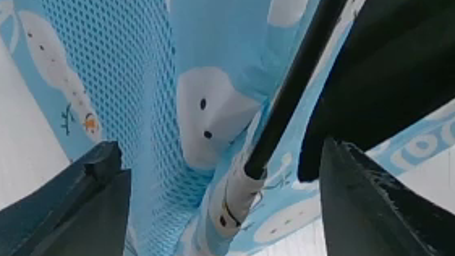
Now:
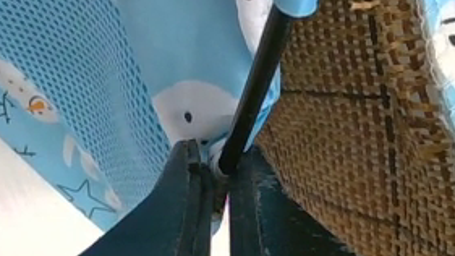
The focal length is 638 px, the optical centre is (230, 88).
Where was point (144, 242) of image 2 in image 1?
on the gripper
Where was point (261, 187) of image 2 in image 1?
on the gripper
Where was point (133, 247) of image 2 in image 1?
on the gripper
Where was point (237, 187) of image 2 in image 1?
on the gripper
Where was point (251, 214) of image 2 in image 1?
on the gripper
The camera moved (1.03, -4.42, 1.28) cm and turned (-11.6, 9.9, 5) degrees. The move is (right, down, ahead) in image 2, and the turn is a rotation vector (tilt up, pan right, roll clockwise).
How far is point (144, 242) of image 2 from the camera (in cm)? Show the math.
Same point in image 1: it moves with the camera, so can't triangulate
Depth by eye ~ 8.7 cm
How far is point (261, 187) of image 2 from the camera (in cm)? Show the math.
Same point in image 1: it moves with the camera, so can't triangulate
Depth by eye ~ 11.2 cm
